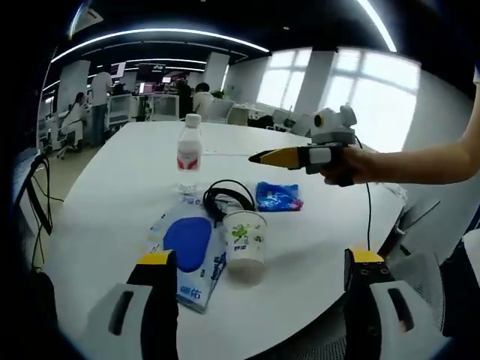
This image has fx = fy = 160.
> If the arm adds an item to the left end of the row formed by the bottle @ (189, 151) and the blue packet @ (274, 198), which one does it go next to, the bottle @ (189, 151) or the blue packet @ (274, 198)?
the bottle
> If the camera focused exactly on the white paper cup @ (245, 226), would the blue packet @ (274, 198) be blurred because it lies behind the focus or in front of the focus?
behind the focus
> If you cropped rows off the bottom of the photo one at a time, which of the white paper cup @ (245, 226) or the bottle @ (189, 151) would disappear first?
the white paper cup
